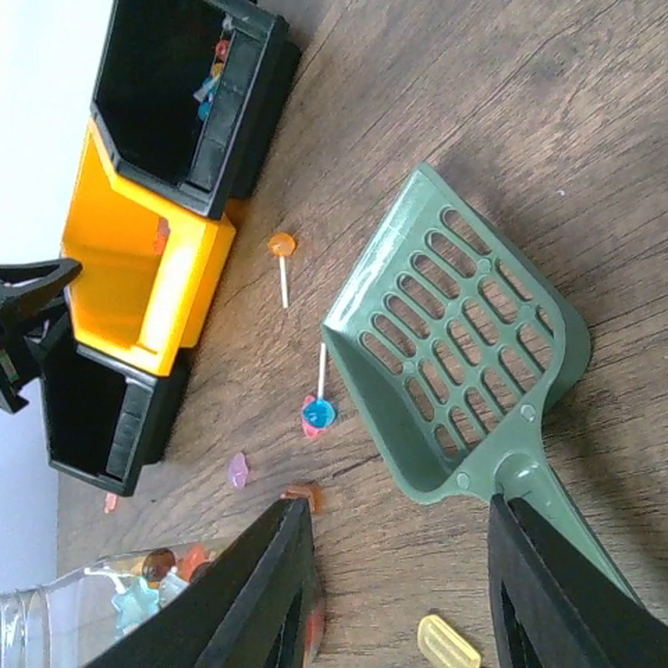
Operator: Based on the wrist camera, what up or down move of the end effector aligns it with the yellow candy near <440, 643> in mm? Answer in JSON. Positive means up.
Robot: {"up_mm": -118}
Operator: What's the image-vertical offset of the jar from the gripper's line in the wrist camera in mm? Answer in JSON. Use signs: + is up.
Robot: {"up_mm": -116}
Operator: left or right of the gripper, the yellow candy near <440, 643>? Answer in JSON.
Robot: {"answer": "right"}
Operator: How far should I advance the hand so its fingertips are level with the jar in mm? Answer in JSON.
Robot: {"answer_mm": 65}
